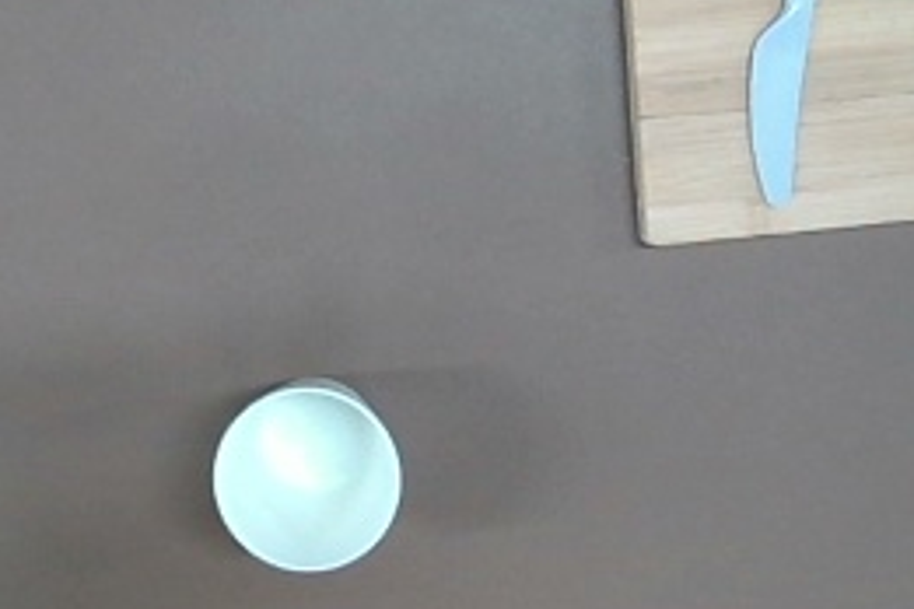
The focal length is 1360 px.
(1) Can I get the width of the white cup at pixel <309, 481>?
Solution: ~7.9 centimeters
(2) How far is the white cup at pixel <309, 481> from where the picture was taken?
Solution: ~58.1 centimeters
